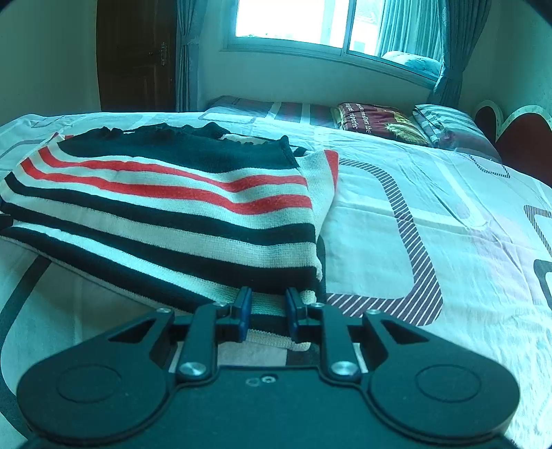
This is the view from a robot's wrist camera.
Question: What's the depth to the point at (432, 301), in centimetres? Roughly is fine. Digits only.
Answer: 18

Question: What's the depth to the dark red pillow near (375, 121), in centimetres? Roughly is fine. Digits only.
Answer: 117

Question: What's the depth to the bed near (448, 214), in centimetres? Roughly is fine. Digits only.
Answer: 28

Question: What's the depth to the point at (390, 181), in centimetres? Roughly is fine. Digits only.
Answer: 32

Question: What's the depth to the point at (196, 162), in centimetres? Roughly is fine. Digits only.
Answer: 28

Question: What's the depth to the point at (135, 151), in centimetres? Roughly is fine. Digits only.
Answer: 29

